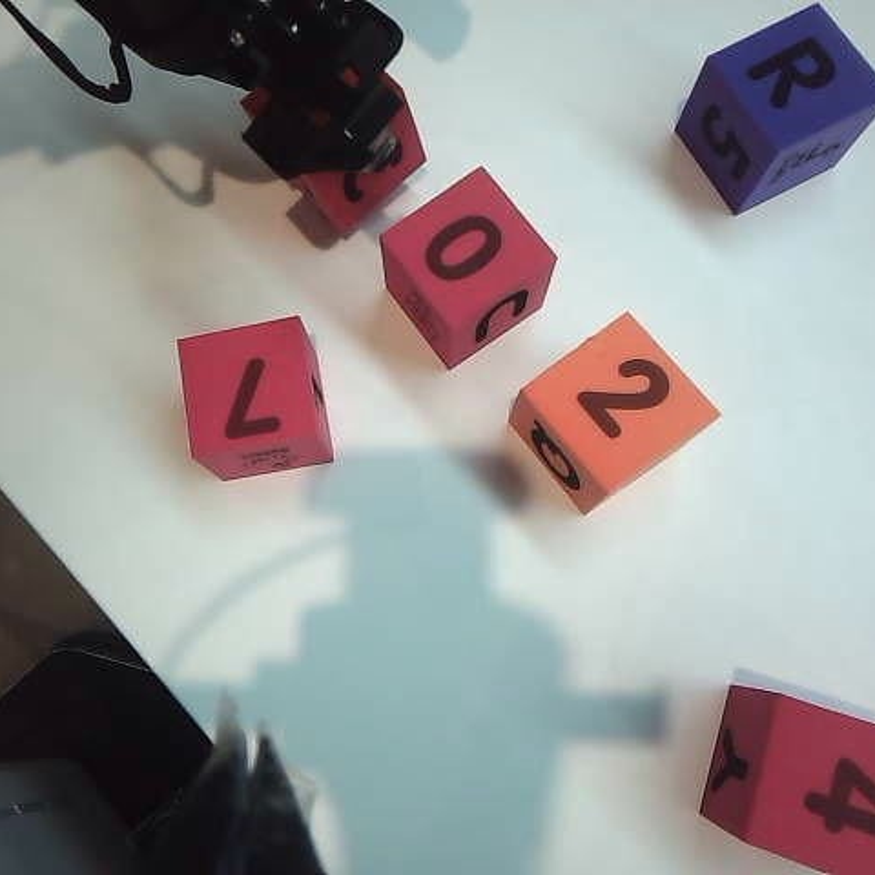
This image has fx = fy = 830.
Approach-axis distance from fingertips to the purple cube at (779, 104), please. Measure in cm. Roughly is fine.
about 28 cm
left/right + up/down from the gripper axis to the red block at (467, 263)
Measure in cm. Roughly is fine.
right 6 cm; down 3 cm
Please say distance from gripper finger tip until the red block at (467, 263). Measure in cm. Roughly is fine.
about 26 cm
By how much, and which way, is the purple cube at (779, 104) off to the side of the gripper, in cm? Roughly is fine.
right 18 cm
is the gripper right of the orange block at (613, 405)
no
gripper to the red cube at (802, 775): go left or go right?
right
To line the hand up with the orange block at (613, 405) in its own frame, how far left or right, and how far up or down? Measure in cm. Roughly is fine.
right 11 cm; down 7 cm
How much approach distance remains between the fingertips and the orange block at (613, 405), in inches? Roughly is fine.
about 8 in
